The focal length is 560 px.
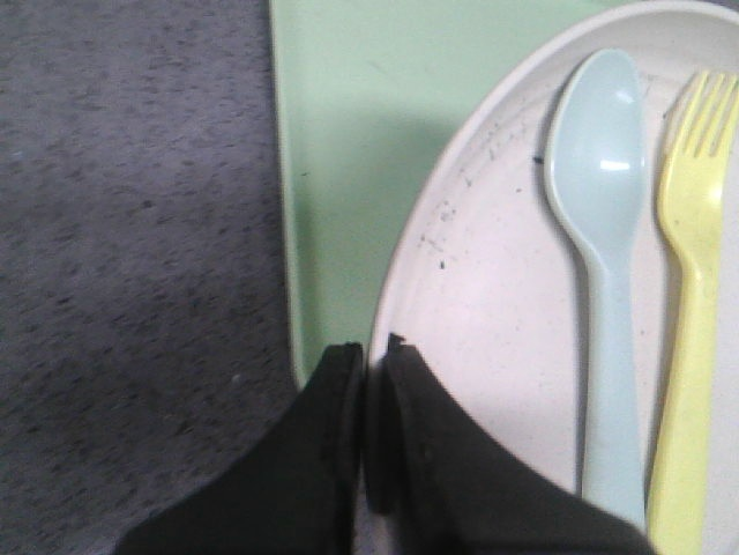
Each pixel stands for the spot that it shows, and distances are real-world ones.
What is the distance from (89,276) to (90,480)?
7.3cm

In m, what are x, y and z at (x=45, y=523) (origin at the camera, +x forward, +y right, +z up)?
(0.189, -0.108, -0.090)

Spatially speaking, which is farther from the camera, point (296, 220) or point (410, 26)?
point (410, 26)

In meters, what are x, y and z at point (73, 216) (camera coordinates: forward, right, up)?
(0.219, -0.114, 0.013)

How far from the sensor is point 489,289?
0.154 meters

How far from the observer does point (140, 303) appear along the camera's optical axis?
222mm

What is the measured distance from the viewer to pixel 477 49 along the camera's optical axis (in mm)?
348

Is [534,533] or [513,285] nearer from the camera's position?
[534,533]

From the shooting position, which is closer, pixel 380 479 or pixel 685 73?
pixel 380 479

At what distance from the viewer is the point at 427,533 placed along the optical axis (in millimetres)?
64

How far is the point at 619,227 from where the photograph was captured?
0.169m

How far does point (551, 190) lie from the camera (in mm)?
162

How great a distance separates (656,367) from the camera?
18.3 centimetres

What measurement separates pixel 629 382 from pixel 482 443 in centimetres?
11.0

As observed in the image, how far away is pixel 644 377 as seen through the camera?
18.2cm

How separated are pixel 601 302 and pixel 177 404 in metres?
0.157

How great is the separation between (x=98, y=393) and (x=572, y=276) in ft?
0.554

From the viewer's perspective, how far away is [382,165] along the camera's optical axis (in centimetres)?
29.3

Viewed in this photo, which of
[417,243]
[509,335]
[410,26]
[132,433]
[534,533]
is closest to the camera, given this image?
[534,533]

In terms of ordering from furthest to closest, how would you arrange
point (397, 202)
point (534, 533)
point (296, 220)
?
point (397, 202) → point (296, 220) → point (534, 533)

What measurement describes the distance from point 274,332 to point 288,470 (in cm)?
17.4

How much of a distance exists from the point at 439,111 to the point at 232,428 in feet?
0.656

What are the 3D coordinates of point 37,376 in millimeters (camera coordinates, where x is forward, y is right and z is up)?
(199, -116, -43)
